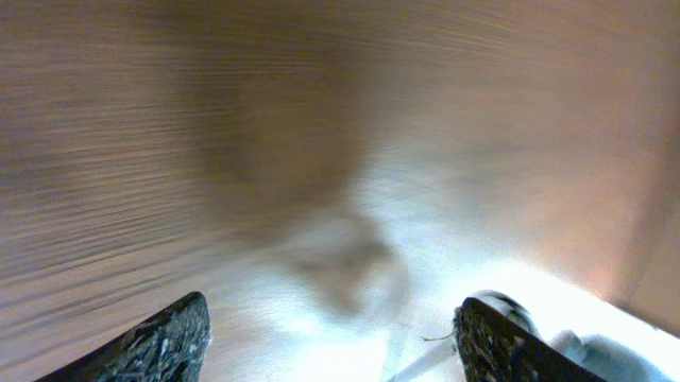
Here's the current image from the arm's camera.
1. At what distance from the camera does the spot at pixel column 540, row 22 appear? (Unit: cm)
22.2 centimetres
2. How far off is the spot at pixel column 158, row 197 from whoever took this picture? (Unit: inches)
4.6 inches
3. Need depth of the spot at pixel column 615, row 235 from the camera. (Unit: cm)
57.0 centimetres
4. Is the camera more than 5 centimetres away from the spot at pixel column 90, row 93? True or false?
true
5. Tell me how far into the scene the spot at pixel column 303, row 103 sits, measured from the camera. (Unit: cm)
13.8 centimetres
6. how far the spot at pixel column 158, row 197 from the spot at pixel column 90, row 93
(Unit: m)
0.037 metres
